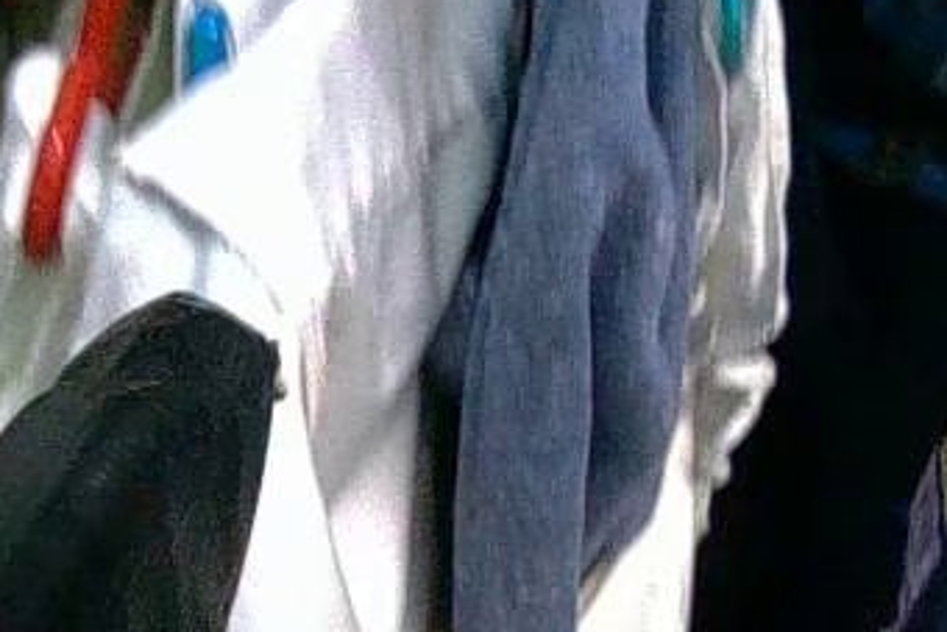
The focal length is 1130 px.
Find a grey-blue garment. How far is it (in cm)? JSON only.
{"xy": [569, 290], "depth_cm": 19.3}
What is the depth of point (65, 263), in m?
0.175
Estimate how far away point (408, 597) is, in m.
0.232
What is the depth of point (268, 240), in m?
0.156
